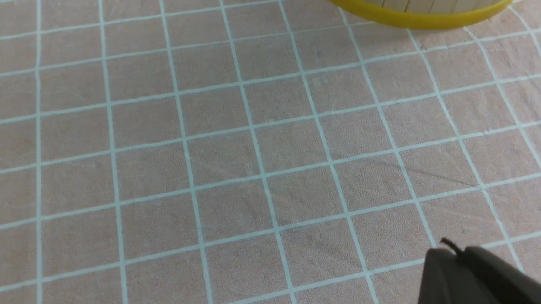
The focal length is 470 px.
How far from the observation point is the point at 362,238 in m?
0.29

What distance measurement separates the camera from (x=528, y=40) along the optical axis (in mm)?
378

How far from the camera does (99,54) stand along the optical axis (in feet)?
1.18

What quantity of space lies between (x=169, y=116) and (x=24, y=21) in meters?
0.15

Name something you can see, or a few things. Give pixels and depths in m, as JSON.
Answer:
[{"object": "pink tablecloth", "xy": [147, 154], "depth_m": 0.319}]

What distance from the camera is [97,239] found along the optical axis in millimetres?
289

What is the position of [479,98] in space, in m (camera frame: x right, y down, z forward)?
(0.156, -0.040, 0.350)

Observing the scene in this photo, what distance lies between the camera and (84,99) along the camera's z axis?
0.34 meters

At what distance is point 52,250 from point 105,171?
0.192 feet

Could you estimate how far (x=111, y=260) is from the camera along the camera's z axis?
283 mm

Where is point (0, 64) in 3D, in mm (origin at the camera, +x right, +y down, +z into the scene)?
(-201, -65, 354)

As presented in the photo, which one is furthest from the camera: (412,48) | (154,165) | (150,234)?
(412,48)

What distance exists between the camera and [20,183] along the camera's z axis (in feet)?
1.01

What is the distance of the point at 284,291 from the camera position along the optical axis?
0.28 metres

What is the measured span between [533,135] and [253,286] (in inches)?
8.87

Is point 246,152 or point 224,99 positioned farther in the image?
point 224,99

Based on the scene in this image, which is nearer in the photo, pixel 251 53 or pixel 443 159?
pixel 443 159

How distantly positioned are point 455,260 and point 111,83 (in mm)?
299
